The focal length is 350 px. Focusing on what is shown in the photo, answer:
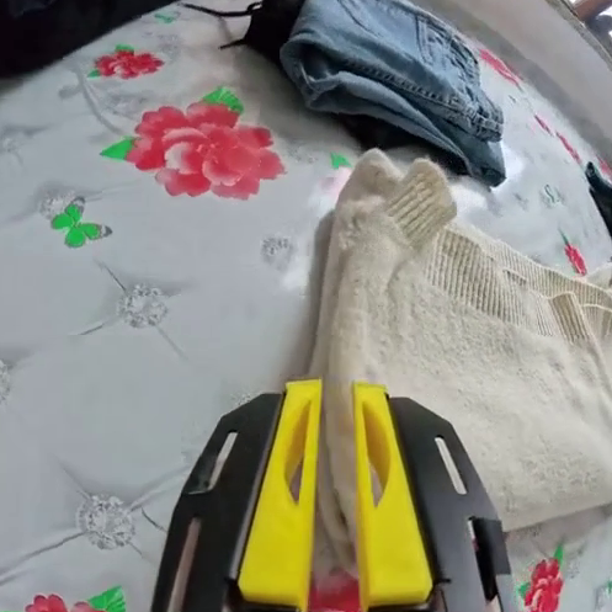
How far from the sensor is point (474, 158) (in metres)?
0.48

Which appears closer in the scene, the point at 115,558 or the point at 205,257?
the point at 115,558

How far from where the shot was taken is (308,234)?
1.048ft

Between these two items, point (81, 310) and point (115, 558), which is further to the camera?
point (81, 310)

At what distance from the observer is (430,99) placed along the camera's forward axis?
39.9 cm

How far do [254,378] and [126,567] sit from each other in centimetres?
15.6

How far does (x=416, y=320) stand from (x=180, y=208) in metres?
0.22

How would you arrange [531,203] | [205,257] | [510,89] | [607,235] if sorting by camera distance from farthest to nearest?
[510,89]
[607,235]
[531,203]
[205,257]

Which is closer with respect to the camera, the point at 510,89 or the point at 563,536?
the point at 563,536

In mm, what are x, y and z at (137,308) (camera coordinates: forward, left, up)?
(238, 122, 2)

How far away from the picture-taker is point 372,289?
0.836 feet

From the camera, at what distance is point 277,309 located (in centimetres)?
27.5

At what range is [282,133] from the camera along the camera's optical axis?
1.217ft

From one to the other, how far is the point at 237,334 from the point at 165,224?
0.365 ft

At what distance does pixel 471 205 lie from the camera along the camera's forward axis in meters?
0.45

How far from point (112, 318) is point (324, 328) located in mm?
154

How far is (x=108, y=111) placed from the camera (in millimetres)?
310

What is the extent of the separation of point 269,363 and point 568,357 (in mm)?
337

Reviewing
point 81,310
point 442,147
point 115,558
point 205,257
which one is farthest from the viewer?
point 442,147

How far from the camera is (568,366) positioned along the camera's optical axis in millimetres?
316

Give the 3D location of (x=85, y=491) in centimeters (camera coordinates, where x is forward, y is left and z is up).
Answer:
(17.4, 14.4, -10.8)

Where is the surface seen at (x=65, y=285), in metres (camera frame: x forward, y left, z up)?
(0.227, 0.177, 0.023)

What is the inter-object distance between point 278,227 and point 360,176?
0.09 metres
